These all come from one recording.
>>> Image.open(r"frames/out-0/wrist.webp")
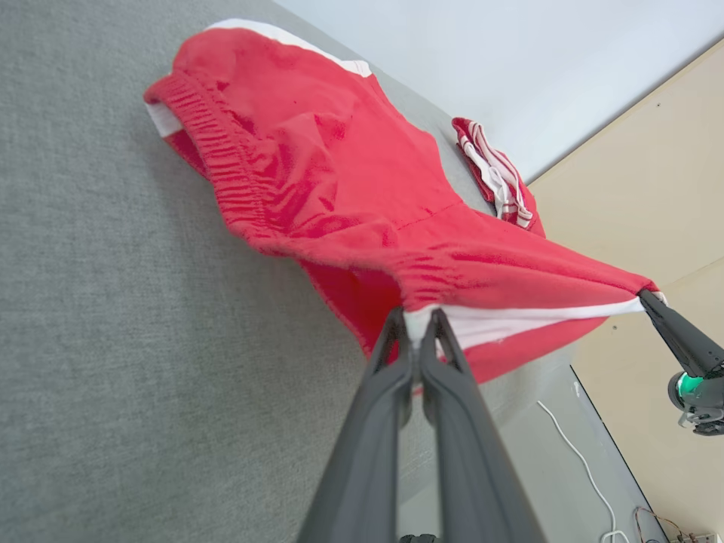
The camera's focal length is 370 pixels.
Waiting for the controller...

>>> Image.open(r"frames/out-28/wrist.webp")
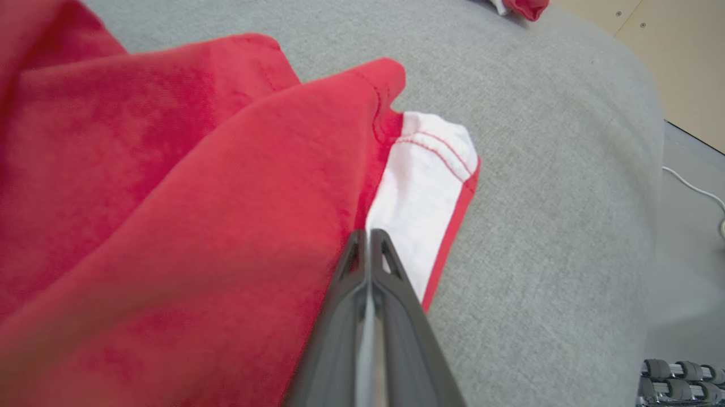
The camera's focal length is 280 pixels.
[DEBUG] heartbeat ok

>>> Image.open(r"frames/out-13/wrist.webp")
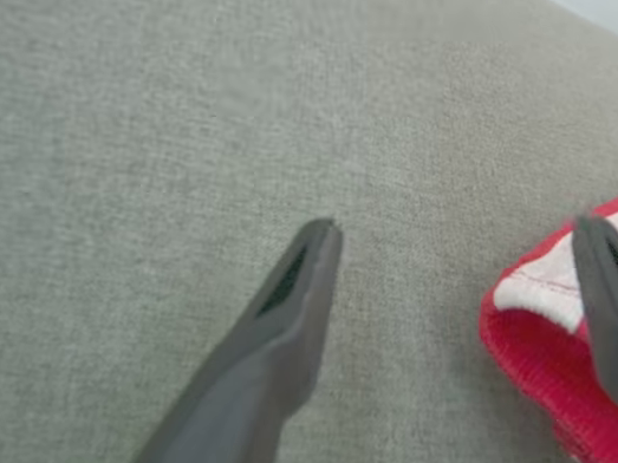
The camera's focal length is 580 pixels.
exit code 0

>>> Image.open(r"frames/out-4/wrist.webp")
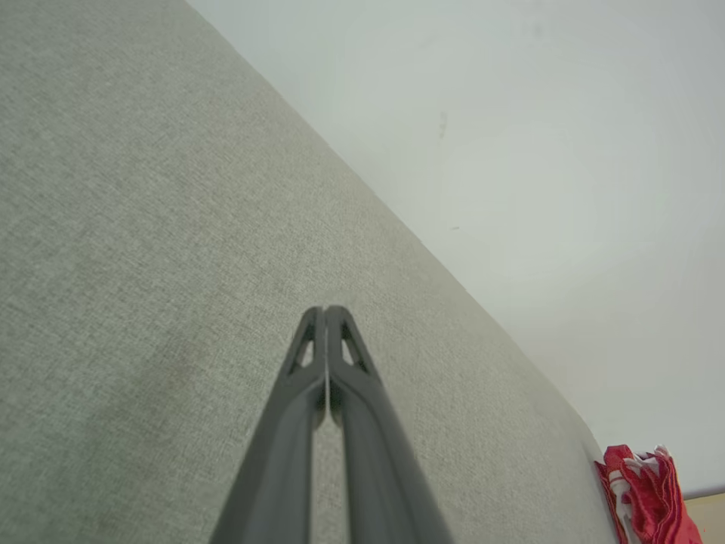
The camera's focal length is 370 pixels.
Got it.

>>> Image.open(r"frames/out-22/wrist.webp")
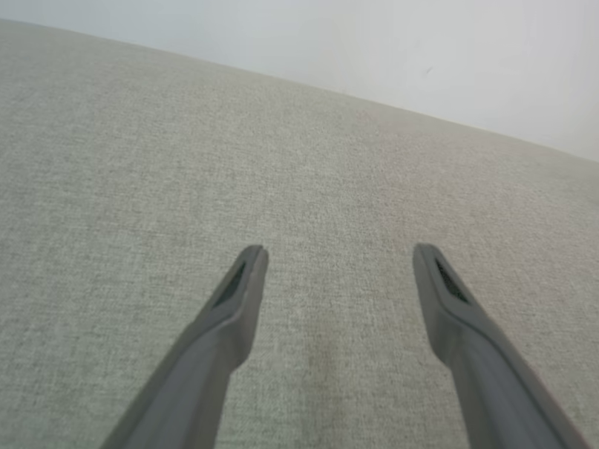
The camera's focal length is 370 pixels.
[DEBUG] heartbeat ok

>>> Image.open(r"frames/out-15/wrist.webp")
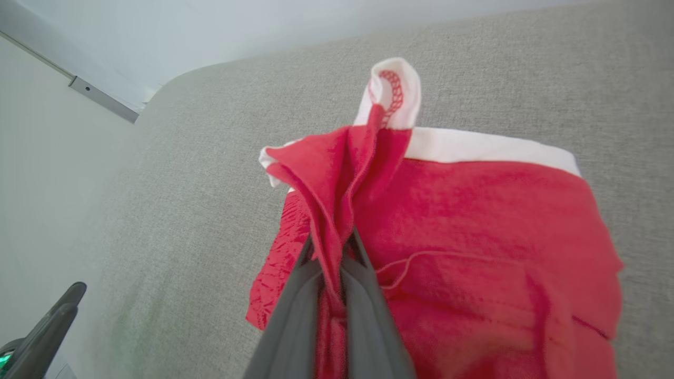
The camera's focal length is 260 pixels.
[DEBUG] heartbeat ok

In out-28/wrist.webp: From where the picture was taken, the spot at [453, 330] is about 89 mm away.
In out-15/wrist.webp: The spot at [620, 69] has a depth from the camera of 148 mm.
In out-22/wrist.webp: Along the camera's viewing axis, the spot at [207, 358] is 72 mm out.
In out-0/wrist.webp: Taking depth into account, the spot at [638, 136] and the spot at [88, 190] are 1351 mm apart.
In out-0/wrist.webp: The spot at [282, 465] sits 159 mm from the camera.
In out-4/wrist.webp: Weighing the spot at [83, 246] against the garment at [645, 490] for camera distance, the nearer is the spot at [83, 246].
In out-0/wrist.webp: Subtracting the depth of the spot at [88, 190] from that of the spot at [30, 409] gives -37 mm.
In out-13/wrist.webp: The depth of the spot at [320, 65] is 192 mm.
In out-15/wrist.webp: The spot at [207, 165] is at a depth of 279 mm.
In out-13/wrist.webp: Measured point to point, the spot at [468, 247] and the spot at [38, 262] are 108 mm apart.
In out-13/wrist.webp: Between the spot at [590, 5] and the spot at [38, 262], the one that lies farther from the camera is the spot at [590, 5].
